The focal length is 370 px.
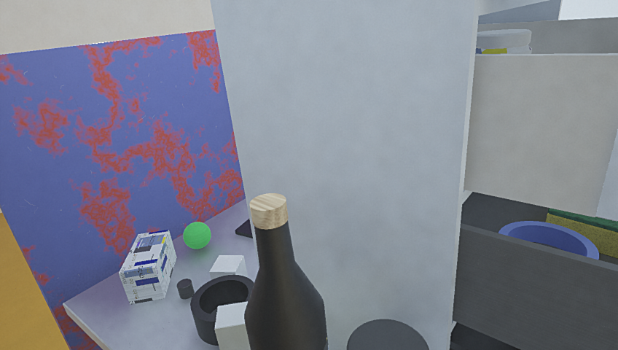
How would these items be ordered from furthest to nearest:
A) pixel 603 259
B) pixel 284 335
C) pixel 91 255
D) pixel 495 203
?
pixel 91 255 > pixel 495 203 > pixel 603 259 > pixel 284 335

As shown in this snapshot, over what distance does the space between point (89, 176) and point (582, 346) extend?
782 mm

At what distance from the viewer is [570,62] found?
0.742ft

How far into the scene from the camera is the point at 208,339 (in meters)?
0.546

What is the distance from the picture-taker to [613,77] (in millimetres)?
216

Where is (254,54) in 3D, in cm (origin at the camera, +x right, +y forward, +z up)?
(-5.5, 37.1, 12.2)

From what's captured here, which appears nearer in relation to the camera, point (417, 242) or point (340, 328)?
point (417, 242)

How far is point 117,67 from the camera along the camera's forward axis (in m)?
0.721

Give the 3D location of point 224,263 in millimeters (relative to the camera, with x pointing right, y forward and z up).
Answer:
(-150, 651, -157)

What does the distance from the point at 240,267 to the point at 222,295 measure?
58 millimetres

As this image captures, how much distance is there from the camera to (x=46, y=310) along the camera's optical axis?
189.0 centimetres

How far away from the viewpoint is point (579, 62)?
224mm

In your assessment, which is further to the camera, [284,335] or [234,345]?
[234,345]

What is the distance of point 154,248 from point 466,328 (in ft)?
1.762

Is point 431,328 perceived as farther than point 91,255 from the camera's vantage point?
No

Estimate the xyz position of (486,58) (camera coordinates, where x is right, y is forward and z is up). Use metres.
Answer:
(0.123, 0.255, 0.081)

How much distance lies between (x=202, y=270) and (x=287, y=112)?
46.4cm

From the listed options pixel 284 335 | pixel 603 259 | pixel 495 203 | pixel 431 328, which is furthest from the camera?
pixel 495 203

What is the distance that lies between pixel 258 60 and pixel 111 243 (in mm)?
602

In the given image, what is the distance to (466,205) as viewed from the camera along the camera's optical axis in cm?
54.8

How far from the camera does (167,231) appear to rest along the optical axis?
728 mm

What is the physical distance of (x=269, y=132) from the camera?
1.316 ft

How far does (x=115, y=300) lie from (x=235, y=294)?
22.8cm
